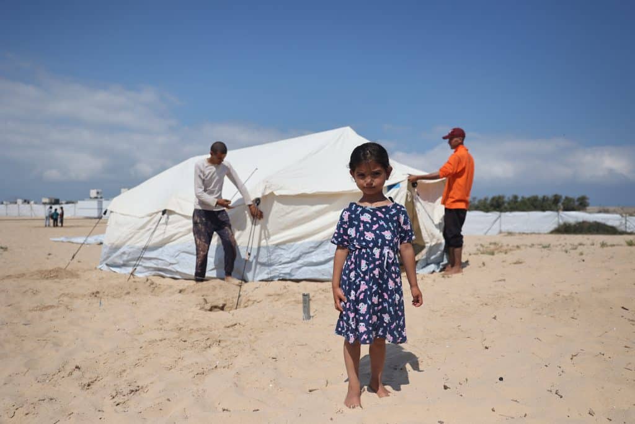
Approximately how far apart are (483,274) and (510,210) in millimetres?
24881

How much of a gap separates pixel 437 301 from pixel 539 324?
0.94m

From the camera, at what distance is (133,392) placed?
2398 mm

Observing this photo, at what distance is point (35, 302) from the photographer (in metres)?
4.13

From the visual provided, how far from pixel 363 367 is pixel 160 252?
4147 mm

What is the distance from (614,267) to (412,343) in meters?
3.10

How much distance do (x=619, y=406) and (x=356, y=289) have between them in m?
1.28

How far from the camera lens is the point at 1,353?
2.90 m

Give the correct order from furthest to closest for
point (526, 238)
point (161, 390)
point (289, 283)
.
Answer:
point (526, 238) → point (289, 283) → point (161, 390)

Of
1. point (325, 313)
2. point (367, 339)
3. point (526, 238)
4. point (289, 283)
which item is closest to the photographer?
point (367, 339)

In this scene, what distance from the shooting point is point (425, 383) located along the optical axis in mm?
2285

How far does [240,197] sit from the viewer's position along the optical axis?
217 inches

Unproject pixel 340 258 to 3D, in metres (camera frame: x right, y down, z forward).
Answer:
(0.12, 0.24, 2.12)

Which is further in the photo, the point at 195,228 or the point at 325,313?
the point at 195,228

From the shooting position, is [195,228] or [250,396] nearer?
[250,396]

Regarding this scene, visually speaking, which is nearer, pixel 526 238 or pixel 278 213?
pixel 278 213

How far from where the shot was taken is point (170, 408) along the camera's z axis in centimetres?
219

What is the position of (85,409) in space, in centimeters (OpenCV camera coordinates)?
(-124, 105, 221)

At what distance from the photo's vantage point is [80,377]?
8.52 feet

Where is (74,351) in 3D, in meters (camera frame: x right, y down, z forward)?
(-1.75, 1.00, 2.98)

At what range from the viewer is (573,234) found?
14.3 m

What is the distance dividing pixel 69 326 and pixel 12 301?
110 cm

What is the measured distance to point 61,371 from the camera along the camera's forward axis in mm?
2670
